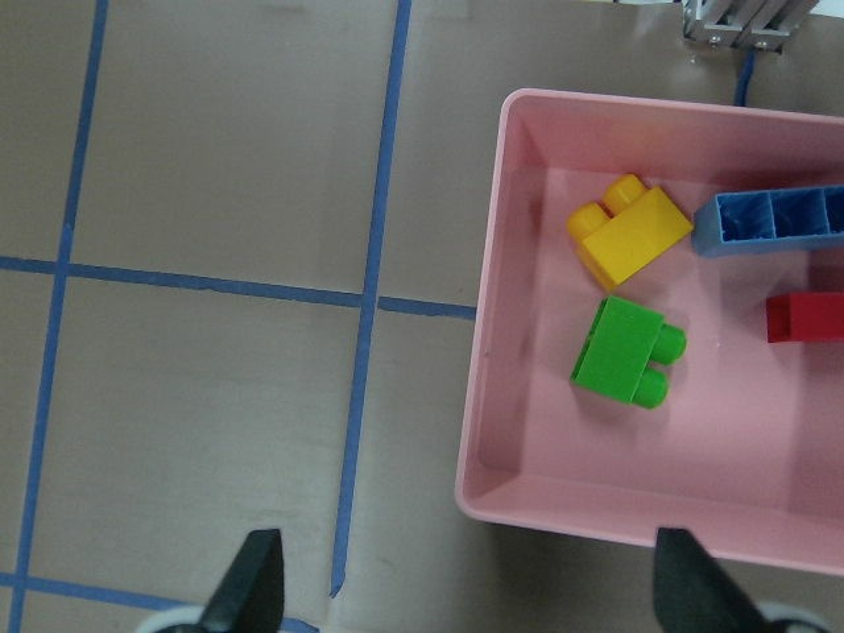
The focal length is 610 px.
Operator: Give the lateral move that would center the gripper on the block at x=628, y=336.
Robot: right by 116mm
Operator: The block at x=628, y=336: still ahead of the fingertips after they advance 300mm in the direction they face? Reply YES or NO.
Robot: NO
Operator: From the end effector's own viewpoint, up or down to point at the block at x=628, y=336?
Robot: up
